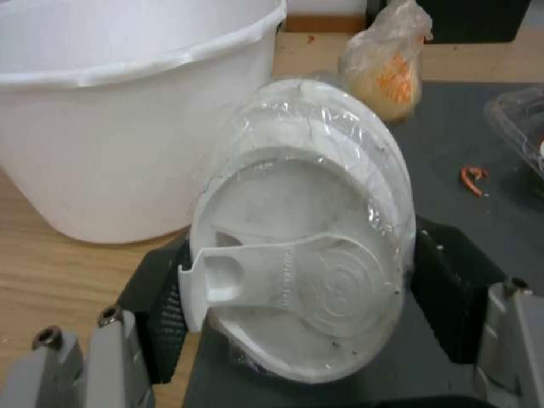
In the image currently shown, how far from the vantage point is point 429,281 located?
4.10 inches

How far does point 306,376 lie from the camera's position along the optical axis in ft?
0.381

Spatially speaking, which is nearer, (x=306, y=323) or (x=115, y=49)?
(x=306, y=323)

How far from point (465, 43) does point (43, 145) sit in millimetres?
574

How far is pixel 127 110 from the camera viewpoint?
13.2 centimetres

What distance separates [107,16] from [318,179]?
29.2 centimetres

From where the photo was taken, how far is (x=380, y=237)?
0.098 m

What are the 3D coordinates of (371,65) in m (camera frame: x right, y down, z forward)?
(0.096, -0.101, 0.261)

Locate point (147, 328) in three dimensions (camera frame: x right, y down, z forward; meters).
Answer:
(-0.039, 0.029, 0.087)

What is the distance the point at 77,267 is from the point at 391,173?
198 mm

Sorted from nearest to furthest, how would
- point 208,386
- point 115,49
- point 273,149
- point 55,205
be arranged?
point 273,149 → point 208,386 → point 55,205 → point 115,49

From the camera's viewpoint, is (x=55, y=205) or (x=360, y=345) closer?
(x=360, y=345)

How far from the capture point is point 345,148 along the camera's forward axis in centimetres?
9.9

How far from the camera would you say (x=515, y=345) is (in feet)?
0.232

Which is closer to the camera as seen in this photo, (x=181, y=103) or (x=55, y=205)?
(x=181, y=103)

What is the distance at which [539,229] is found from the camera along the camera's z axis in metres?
0.186

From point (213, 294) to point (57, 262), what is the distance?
0.473 feet

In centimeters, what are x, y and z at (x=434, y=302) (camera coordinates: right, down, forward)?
(6.1, 2.6, 10.2)

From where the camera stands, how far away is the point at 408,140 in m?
0.263

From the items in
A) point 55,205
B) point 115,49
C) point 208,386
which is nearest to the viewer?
point 208,386

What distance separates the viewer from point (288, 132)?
101 millimetres

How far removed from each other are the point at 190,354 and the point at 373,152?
117 mm

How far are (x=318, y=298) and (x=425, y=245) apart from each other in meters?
0.044
